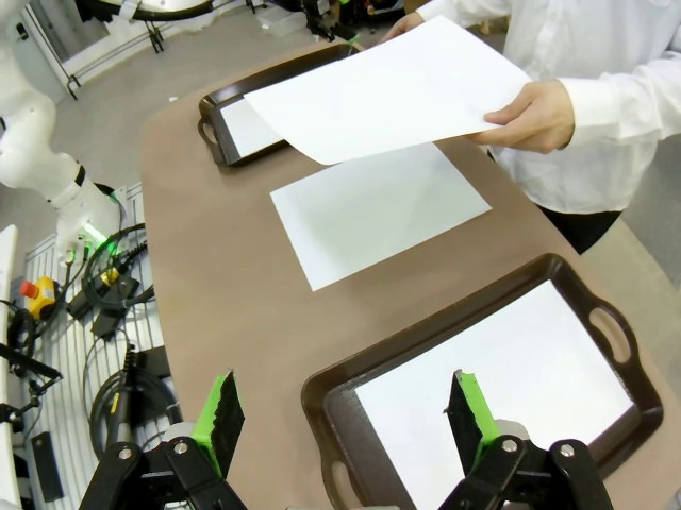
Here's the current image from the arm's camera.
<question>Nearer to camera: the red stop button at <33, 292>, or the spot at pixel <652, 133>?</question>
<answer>the spot at pixel <652, 133></answer>
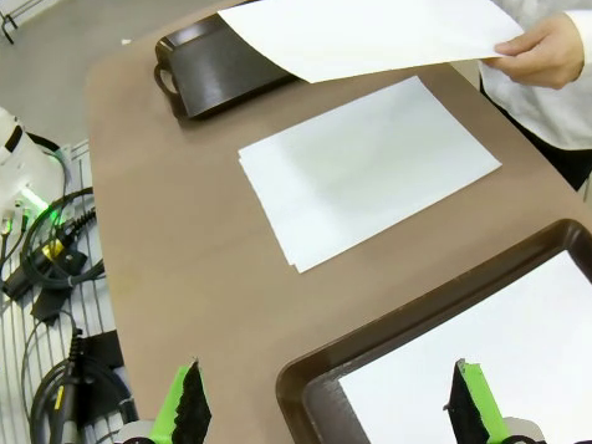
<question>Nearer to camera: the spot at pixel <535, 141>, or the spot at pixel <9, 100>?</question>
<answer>the spot at pixel <535, 141></answer>
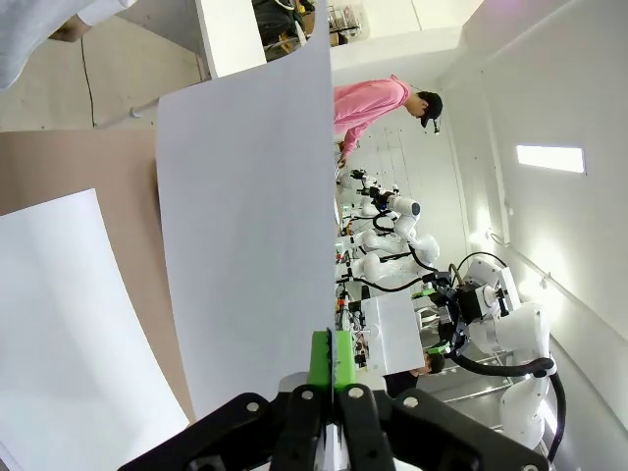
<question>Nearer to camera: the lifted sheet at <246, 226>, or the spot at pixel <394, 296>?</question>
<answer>the lifted sheet at <246, 226></answer>
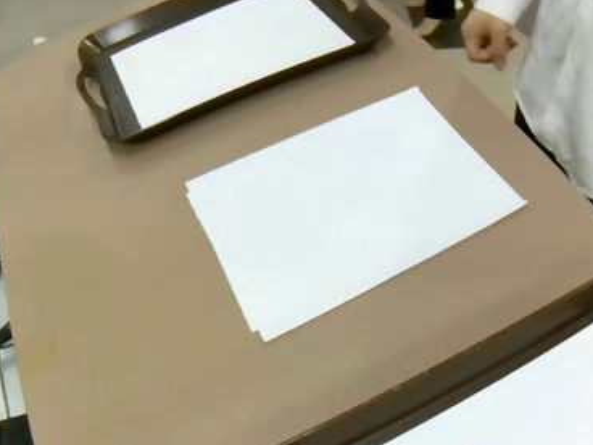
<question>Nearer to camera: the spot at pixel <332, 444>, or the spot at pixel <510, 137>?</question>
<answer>the spot at pixel <332, 444></answer>
